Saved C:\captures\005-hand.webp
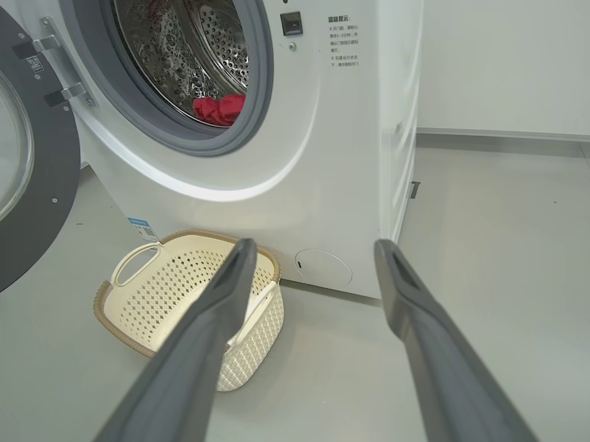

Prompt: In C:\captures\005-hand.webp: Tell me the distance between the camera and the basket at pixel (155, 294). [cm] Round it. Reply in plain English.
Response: Its depth is about 59 centimetres.

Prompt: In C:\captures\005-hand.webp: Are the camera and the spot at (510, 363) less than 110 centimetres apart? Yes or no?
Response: yes

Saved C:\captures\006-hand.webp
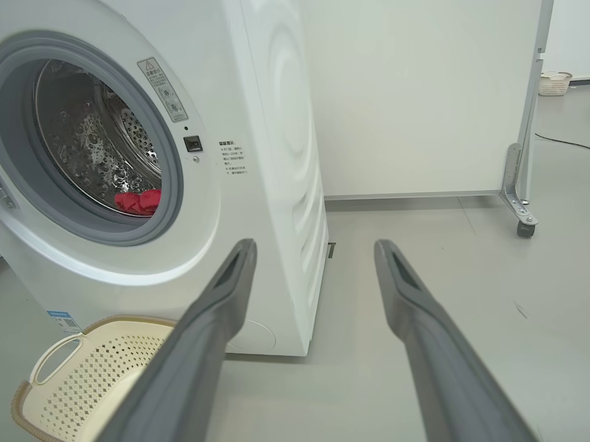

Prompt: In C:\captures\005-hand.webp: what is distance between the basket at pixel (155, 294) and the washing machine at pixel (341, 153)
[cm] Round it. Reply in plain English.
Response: My estimate is 46 centimetres.

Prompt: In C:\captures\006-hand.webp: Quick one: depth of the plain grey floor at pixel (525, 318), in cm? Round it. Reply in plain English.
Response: It's 60 centimetres away.

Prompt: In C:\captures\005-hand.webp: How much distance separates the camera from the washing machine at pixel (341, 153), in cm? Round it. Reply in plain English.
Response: Around 38 centimetres.

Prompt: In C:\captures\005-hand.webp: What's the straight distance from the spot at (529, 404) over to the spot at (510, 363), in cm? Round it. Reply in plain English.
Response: Around 6 centimetres.

